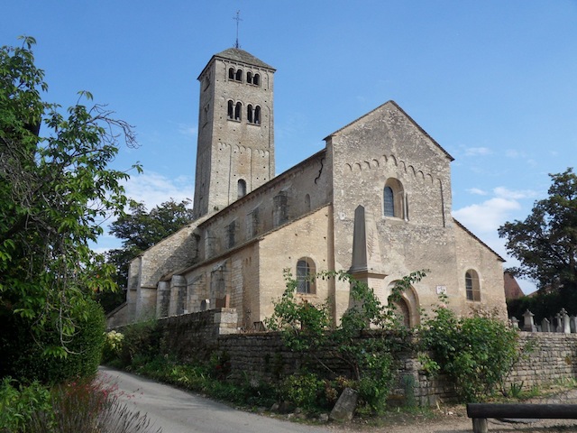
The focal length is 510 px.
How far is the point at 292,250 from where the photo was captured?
21.9 metres

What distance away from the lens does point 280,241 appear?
2173 cm

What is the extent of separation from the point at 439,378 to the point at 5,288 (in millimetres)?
8614

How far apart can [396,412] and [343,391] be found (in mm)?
1116

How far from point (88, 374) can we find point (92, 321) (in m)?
1.14

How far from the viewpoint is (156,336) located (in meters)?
19.8

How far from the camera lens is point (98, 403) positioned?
7105 millimetres

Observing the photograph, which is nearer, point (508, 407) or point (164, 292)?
point (508, 407)

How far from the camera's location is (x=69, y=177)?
741cm

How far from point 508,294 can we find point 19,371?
52860 mm

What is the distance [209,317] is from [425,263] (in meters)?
12.6

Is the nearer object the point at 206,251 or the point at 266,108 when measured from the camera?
the point at 206,251

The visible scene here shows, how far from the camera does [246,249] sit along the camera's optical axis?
22.6 m

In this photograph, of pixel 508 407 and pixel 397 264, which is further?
pixel 397 264

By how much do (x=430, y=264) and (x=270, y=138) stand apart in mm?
22860

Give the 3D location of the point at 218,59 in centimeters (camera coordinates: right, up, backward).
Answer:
(-605, 1363, -4412)

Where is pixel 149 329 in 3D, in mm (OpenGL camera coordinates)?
(-5492, -4461, -20078)

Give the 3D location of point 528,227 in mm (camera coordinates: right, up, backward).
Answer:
(17117, -803, -36281)

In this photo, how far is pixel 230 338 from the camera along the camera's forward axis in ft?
47.8

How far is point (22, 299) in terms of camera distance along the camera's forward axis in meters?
7.25

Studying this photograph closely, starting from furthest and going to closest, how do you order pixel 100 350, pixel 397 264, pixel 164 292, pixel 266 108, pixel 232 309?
pixel 266 108 → pixel 164 292 → pixel 397 264 → pixel 232 309 → pixel 100 350

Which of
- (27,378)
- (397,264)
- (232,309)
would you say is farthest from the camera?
(397,264)

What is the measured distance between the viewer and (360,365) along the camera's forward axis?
1066 centimetres
